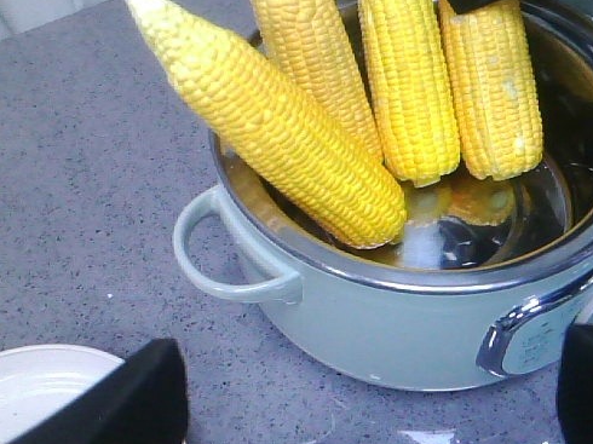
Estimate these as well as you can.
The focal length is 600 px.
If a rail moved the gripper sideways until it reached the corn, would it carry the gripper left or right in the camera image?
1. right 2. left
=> 2
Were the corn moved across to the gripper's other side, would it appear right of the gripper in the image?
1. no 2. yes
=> 2
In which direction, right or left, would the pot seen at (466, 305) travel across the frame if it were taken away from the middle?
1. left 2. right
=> 2
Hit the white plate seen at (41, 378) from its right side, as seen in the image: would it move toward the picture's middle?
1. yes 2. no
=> 2
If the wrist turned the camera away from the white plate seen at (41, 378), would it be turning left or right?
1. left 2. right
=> 2
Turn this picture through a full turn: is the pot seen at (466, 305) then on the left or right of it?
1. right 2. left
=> 1
